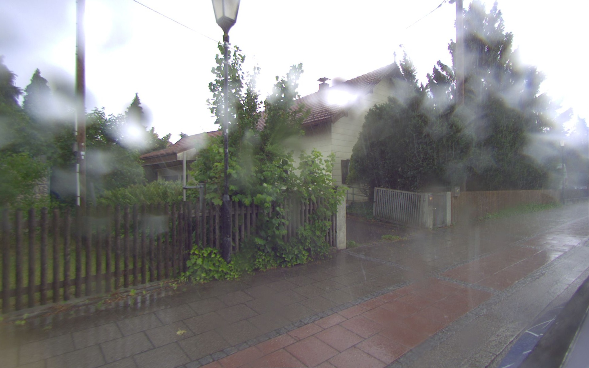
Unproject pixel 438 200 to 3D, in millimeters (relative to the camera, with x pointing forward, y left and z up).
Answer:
(9305, -4532, -575)

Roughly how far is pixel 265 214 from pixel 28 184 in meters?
6.09

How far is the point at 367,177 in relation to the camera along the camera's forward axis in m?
10.9

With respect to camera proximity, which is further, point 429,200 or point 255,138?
point 429,200

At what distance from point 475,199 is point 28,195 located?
44.3ft

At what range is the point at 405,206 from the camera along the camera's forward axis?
35.6ft

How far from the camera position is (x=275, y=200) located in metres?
5.22

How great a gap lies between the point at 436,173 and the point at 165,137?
30.1 metres

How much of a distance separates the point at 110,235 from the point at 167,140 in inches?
1161

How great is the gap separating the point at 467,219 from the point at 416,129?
141 inches

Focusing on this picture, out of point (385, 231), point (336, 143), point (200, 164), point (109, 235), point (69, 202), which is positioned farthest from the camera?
point (336, 143)

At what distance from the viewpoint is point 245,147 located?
599 centimetres

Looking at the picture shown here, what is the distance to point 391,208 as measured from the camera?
10104 mm

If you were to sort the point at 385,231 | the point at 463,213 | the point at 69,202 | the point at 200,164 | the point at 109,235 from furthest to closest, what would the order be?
1. the point at 463,213
2. the point at 69,202
3. the point at 385,231
4. the point at 109,235
5. the point at 200,164

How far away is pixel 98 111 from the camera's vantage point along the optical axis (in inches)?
384

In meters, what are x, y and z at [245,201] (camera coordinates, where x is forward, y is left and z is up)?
(4.50, 0.67, -0.30)

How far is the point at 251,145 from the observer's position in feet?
16.7

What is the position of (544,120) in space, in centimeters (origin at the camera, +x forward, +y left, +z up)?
(1530, -1278, 291)

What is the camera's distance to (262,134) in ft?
18.7

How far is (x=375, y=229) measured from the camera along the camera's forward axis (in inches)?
343

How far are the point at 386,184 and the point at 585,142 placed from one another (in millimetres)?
39869

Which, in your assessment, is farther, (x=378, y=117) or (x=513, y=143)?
(x=513, y=143)

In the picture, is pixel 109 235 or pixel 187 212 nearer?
pixel 187 212
